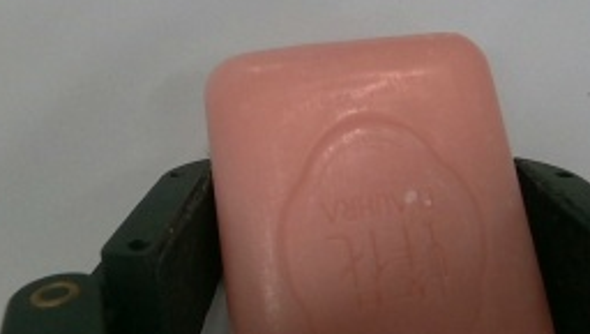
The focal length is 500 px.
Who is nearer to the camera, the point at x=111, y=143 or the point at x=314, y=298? point at x=314, y=298
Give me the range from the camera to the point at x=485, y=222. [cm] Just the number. 7.4
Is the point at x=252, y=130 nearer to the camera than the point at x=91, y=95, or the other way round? point at x=252, y=130
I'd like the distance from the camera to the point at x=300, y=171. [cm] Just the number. 7.4
